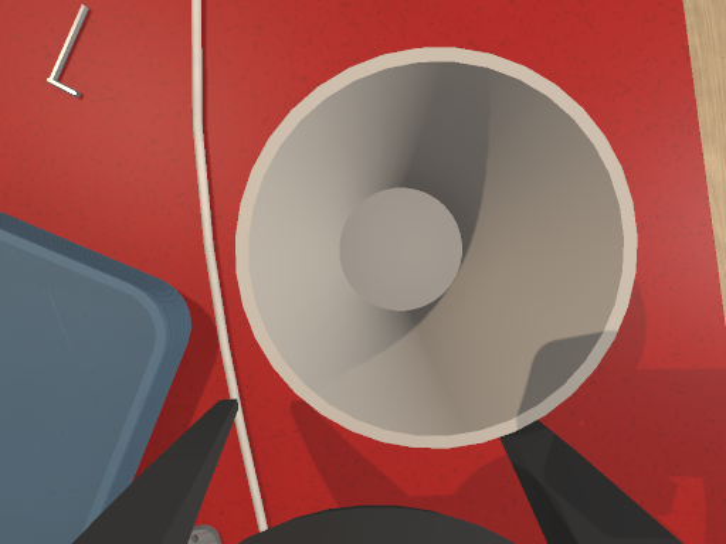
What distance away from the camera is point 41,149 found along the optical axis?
0.599 ft

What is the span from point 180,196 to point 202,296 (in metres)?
0.05

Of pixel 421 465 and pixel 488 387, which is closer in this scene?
pixel 488 387

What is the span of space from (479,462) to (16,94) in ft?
0.93

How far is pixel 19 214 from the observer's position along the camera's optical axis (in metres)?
0.18

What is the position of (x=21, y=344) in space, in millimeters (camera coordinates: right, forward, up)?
(-165, 186, -35)

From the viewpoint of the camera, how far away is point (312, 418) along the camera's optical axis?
0.19 m

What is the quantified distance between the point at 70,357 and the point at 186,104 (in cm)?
13.4

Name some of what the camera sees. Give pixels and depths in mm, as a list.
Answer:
- cup [436, 247]: 179 mm
- hex key [65, 54]: 177 mm

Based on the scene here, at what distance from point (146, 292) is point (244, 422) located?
0.258 feet

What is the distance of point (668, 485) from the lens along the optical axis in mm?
190

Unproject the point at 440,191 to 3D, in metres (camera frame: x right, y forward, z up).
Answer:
(0.034, 0.167, 0.035)

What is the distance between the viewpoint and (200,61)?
6.93 inches

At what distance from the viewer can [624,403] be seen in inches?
7.37

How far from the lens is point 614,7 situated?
17.5cm

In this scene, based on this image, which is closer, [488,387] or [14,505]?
[488,387]

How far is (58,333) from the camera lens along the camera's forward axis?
0.609 feet

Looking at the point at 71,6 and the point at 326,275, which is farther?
the point at 71,6
